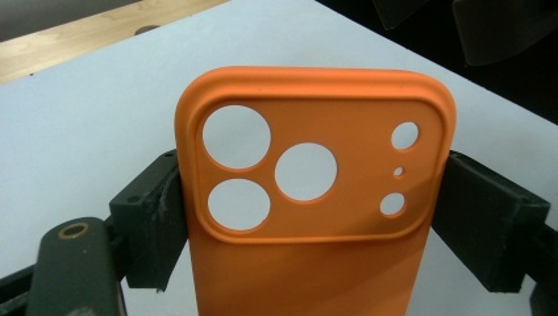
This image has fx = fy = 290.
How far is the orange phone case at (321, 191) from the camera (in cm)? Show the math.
Actual size ≈ 7.1 cm
Edges: (183, 191), (437, 191)
Apparent size = 437 - 183 = 254 px
Distance = focal length × actual size / apparent size = 290 × 7.1 / 254 = 8.1 cm
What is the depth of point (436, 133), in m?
0.072
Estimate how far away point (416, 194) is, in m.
0.078
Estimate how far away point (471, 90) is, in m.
0.387
